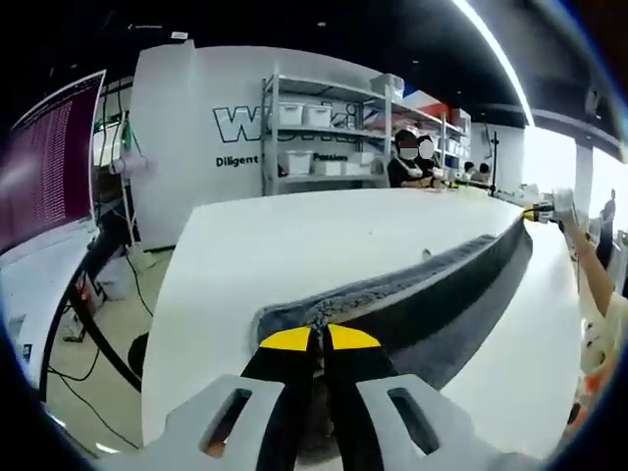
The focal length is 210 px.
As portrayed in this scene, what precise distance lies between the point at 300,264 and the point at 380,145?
3.141m

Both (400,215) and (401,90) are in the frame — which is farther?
(401,90)

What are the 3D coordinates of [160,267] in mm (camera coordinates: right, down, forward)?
(-1652, 330, 1720)

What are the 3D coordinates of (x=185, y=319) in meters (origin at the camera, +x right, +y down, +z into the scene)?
(-0.175, 0.111, 0.221)

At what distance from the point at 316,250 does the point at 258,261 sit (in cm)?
12.0

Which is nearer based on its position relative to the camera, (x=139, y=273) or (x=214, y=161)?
(x=139, y=273)

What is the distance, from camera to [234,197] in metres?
2.399

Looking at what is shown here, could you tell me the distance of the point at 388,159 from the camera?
2.444 metres

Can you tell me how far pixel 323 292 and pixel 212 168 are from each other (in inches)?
94.22

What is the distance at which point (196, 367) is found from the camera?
158 mm

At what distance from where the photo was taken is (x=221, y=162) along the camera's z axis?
85.65 inches

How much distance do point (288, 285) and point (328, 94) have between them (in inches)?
108.30

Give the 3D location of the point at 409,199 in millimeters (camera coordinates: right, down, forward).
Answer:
(466, -183, 970)

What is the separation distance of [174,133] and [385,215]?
2.369 metres

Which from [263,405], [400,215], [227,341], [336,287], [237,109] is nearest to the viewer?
[263,405]

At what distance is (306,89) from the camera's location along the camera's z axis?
2.072 metres

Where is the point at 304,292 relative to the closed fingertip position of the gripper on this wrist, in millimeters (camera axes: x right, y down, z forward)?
(-16, 32, 172)

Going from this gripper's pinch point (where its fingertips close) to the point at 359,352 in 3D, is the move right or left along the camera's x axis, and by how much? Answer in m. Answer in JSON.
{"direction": "right", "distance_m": 0.022}

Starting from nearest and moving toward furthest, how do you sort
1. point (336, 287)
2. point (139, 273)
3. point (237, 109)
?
point (336, 287)
point (139, 273)
point (237, 109)

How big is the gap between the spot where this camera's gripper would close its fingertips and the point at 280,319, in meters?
0.128

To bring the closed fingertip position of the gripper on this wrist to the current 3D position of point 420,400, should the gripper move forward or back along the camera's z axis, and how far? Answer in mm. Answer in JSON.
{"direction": "back", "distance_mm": 73}

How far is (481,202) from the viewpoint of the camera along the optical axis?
1099mm

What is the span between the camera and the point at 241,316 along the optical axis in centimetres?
24.2

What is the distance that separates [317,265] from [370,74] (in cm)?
356.3

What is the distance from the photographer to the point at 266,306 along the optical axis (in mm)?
259

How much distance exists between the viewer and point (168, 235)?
81.42 inches

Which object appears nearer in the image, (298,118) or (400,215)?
(400,215)
